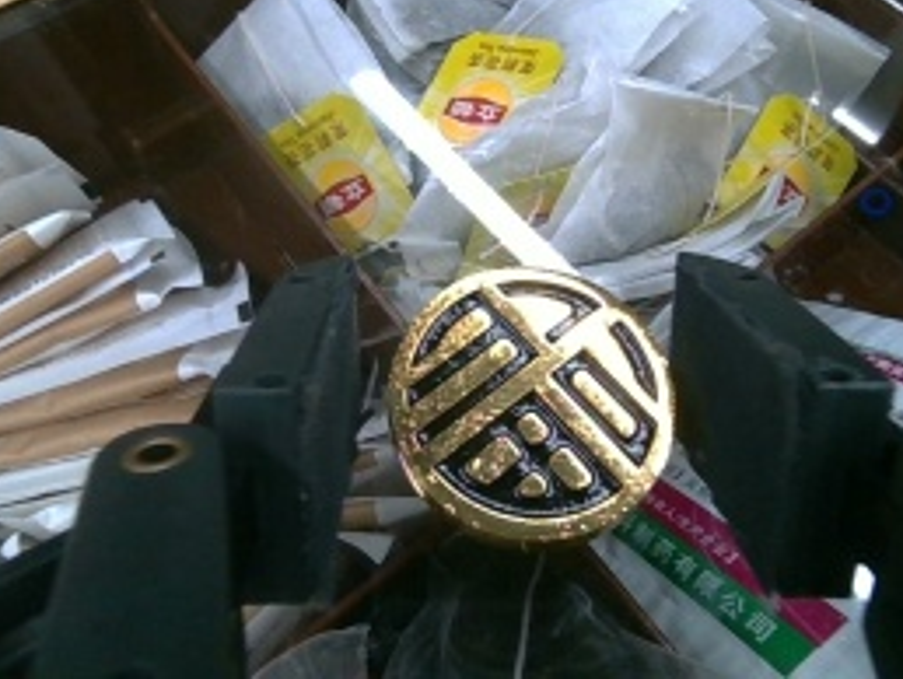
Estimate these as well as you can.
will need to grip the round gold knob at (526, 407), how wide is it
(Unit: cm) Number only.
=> 2.9
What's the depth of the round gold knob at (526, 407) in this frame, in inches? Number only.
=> 3.4
